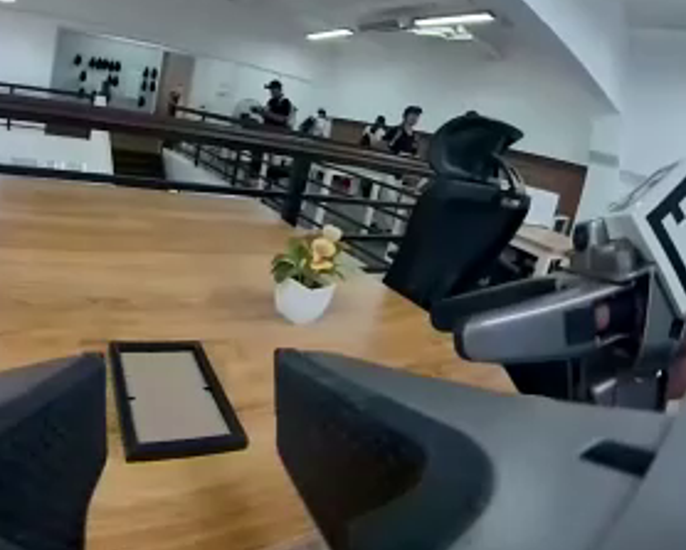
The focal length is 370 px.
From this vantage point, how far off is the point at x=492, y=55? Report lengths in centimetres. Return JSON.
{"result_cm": 487.4}

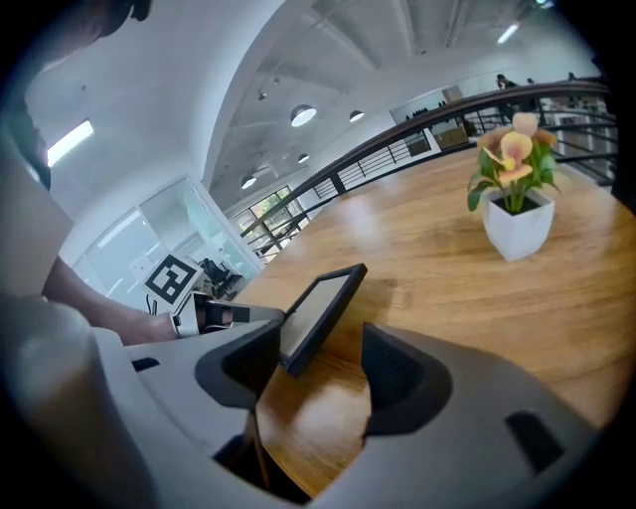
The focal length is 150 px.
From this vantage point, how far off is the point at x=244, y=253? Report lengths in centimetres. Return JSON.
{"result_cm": 242.1}

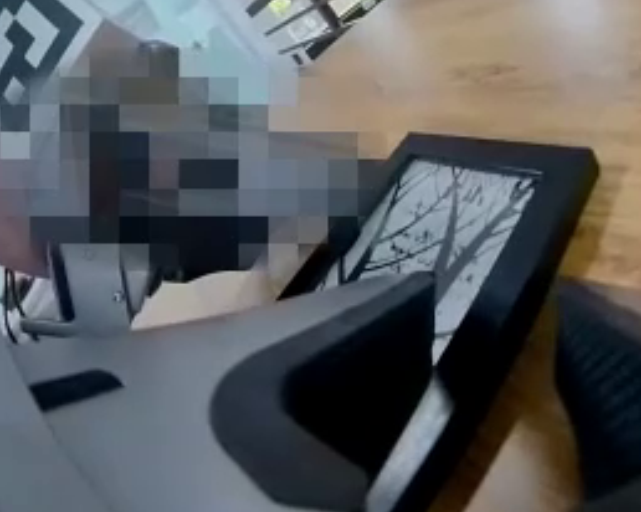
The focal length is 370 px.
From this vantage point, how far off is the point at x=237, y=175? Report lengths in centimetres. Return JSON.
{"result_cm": 15.7}

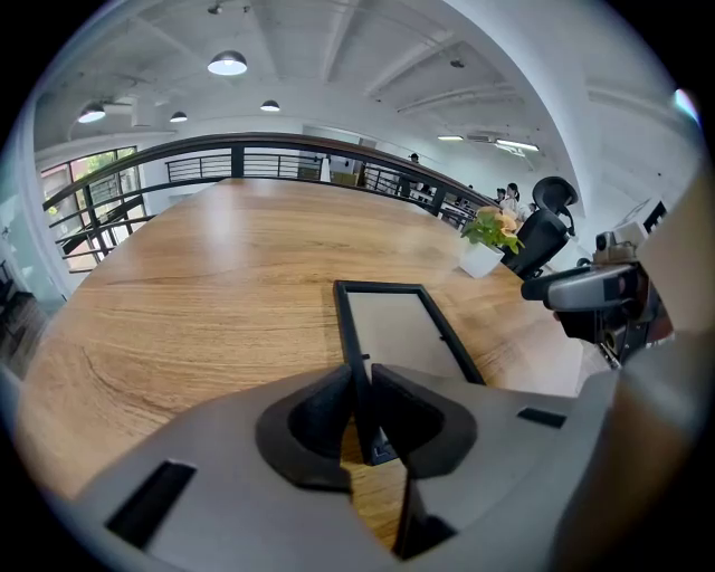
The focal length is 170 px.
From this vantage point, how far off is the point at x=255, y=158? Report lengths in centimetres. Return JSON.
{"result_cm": 372.7}

